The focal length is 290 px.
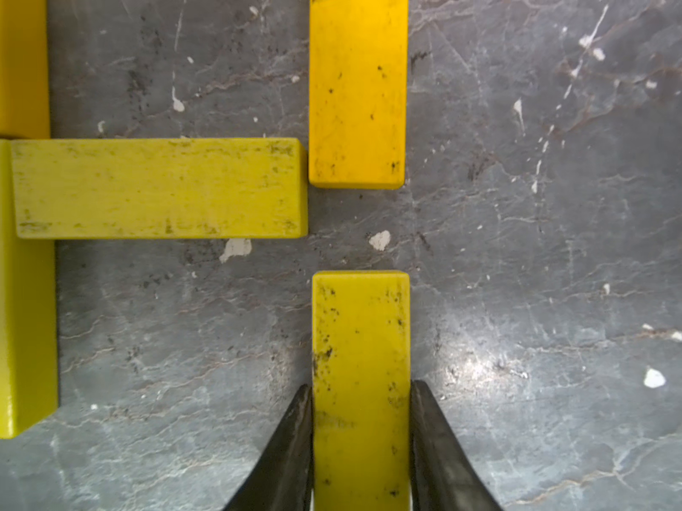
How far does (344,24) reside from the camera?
0.268 feet

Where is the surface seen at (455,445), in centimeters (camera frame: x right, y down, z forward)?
(2.7, 4.2, 6.7)

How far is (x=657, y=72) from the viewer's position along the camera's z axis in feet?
0.291

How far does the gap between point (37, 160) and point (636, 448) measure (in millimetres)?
225

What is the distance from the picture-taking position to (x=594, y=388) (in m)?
0.101

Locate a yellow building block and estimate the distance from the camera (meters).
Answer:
(360, 337), 0.084 meters

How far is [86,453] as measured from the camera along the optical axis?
0.385 ft

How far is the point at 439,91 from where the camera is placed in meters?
0.095

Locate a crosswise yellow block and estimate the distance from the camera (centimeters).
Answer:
(158, 188), 9.1 centimeters

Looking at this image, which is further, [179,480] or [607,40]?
[179,480]

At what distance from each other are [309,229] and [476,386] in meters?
0.082

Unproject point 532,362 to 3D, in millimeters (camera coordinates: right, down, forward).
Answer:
(71, 37, 101)

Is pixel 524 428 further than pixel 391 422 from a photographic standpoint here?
Yes

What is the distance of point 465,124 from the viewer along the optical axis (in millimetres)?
95

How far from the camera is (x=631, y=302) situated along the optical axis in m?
0.097

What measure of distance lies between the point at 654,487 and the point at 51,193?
231 mm

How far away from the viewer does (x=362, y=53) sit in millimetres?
82

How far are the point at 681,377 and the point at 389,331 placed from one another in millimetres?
115
